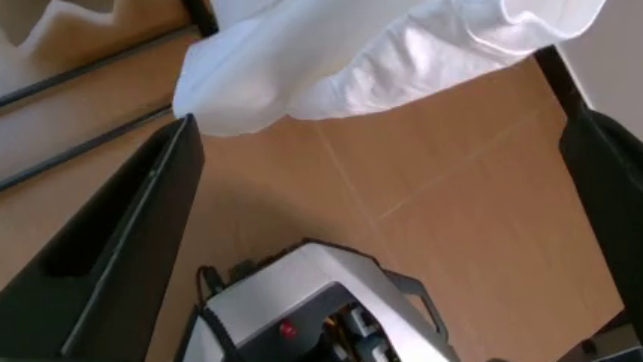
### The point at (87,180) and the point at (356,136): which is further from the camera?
The point at (356,136)

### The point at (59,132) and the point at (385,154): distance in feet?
2.8 feet

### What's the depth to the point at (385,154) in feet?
4.7 feet

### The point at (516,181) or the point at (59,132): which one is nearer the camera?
The point at (59,132)

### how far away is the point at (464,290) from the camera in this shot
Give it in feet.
4.7 feet

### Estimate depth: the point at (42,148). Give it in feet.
3.6 feet

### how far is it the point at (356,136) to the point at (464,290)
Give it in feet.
1.8 feet

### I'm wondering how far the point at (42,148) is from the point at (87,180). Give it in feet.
0.4 feet

